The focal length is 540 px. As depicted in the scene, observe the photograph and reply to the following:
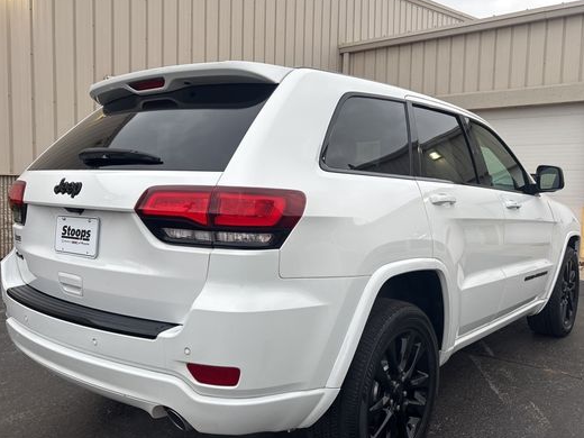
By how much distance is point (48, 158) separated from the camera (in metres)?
2.65

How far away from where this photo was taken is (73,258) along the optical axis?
223 centimetres

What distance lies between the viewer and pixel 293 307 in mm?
1873

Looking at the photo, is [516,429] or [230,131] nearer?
[230,131]

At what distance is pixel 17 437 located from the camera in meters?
2.82

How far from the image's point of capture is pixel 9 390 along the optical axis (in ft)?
11.3

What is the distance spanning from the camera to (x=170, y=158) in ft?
6.77

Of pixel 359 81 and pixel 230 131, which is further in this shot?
pixel 359 81

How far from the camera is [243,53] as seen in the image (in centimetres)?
1032

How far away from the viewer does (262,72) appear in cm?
214

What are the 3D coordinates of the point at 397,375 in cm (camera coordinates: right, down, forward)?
(48, 71, 243)

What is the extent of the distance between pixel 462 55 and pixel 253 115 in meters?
9.72

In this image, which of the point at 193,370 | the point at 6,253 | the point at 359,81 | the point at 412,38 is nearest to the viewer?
the point at 193,370

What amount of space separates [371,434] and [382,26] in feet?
41.6

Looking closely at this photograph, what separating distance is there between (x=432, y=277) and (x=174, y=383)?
55.6 inches

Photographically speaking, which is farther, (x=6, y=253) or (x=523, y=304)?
(x=6, y=253)

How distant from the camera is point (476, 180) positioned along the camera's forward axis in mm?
3225

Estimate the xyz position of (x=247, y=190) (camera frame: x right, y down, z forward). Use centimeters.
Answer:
(-15, -10, 184)

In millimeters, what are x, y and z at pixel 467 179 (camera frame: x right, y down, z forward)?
(1029, -233, 3125)

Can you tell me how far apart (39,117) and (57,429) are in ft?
20.1

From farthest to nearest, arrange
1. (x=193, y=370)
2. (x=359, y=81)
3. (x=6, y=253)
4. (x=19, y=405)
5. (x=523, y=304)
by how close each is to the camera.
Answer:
(x=6, y=253), (x=523, y=304), (x=19, y=405), (x=359, y=81), (x=193, y=370)

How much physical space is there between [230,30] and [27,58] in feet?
12.2

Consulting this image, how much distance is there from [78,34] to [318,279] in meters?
7.62
